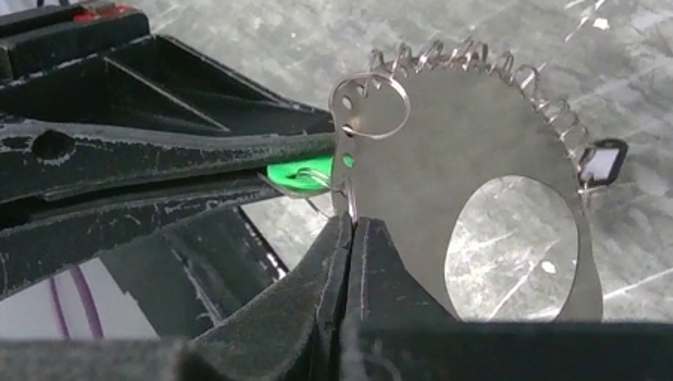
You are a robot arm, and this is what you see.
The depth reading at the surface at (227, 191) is 0.180 metres.
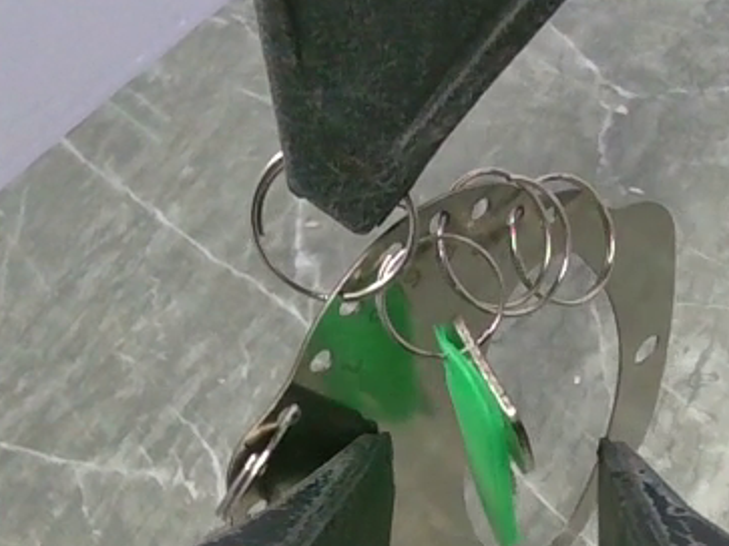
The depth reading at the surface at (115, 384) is 0.481 metres.
